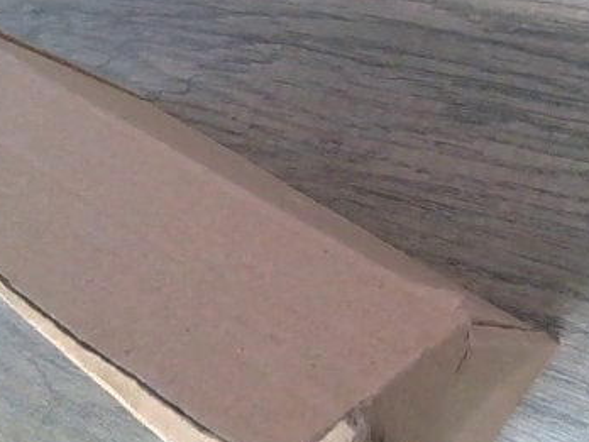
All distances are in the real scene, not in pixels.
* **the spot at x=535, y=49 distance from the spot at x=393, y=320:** 5.2 inches
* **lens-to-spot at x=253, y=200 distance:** 5.0 inches
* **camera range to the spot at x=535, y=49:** 7.7 inches
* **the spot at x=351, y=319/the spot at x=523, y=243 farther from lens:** The spot at x=523, y=243
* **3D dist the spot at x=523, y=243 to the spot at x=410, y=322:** 4.2 inches
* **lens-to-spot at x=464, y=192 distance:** 7.9 inches
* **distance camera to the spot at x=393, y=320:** 3.8 inches
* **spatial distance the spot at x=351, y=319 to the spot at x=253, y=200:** 1.5 inches
